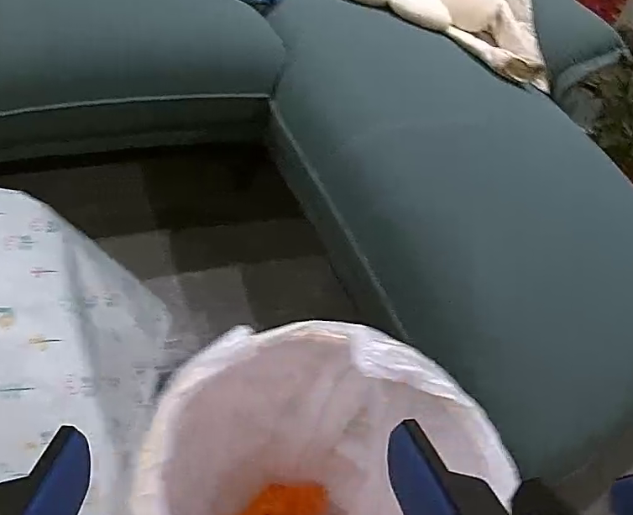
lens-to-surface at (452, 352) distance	22.5 in.
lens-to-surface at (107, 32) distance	28.2 in.
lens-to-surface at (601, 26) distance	47.5 in.
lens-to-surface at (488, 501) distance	3.5 in.
